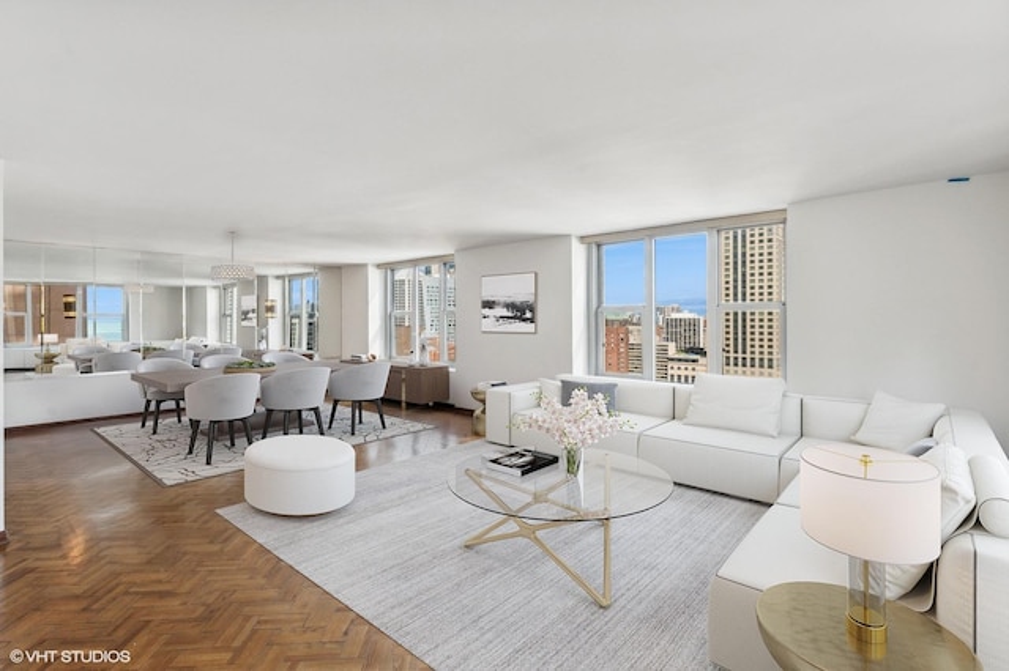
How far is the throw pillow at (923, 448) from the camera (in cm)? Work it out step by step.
Opposite edges: (908, 455), (934, 438)
True span ~ 16.2 cm
Span in pixels = sqrt((934 - 908)**2 + (455 - 438)**2) = 31 px
Focal length ~ 490 px
Distance = focal length * true span / span in pixels = 490 * 16.2 / 31 = 256.1 cm
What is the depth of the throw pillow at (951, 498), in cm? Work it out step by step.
Opposite edges: (935, 445), (957, 529)
True span ~ 30.0 cm
Span in pixels = sqrt((957 - 935)**2 + (529 - 445)**2) = 87 px
Distance = focal length * true span / span in pixels = 490 * 30.0 / 87 = 169.0 cm
